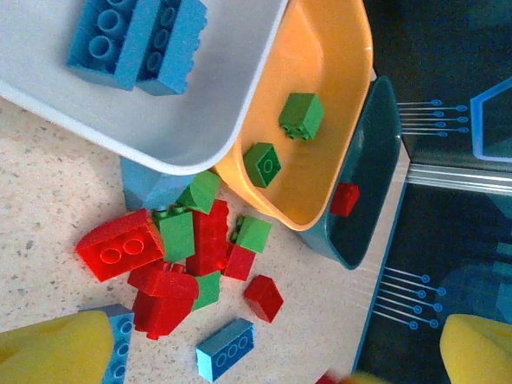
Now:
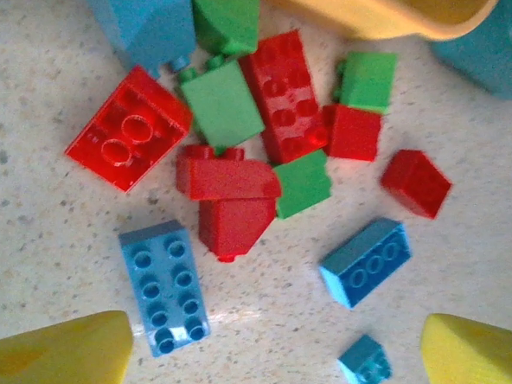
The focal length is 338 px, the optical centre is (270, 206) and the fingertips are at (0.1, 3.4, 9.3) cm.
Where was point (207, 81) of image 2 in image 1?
[173, 221]
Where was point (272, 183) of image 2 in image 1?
[195, 290]
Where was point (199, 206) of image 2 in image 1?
[136, 296]
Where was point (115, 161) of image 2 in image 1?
[107, 261]
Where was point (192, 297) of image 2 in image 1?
[123, 363]
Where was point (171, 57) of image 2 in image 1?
[160, 205]
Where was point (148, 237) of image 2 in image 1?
[109, 315]
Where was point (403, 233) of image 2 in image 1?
[252, 331]
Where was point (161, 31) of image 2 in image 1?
[166, 196]
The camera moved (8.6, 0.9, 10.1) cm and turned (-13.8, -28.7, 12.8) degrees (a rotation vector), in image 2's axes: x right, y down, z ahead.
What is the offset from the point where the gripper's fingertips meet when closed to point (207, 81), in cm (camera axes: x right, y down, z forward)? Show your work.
Match in image 1: (173, 221)
Lens distortion: small
Corrected for the turn = (173, 221) rotated by (13.8, 28.7, -12.8) degrees = (342, 140)
Parallax in x = 342 − 207 = 135 px
Pixels from centre = 342 − 270 = 72 px
Depth = (focal length × move right − pixels from centre × move ahead) / parallax = (338 × 8.6 − 72 × 10.1) / 135 = (2906.8 − 727.2) / 135 = 2179.6 / 135 = 16.1 cm
Right of the camera = (x − centre x) × depth / focal length = (207 − 270) × 16.1 / 338 = -3.0 cm
Down from the camera = (y − centre y) × depth / focal length = (81 − 206) × 16.1 / 338 = -6.0 cm
From the fingertips = (right, down, depth) − fingertips = (-3.0, -6.0, 16.1) − (0.1, 3.4, 9.3) = (-3.1, -9.4, 6.8) cm
Between the fingers? no
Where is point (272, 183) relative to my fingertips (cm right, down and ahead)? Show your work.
Match in image 1: (195, 290)
Lens distortion: small
Corrected for the turn = (195, 290) rotated by (13.8, 28.7, -12.8) degrees = (379, 202)
Parallax in x = 379 − 272 = 107 px
Pixels from centre = 379 − 270 = 109 px
Depth = (focal length × move right − pixels from centre × move ahead) / parallax = (338 × 8.6 − 109 × 10.1) / 107 = (2906.8 − 1100.9) / 107 = 1805.9 / 107 = 16.9 cm
Right of the camera = (x − centre x) × depth / focal length = (272 − 270) × 16.9 / 338 = 0.1 cm
Down from the camera = (y − centre y) × depth / focal length = (183 − 206) × 16.9 / 338 = -1.1 cm
From the fingertips = (right, down, depth) − fingertips = (0.1, -1.1, 16.9) − (0.1, 3.4, 9.3) = (0.0, -4.5, 7.6) cm
Between the fingers? no
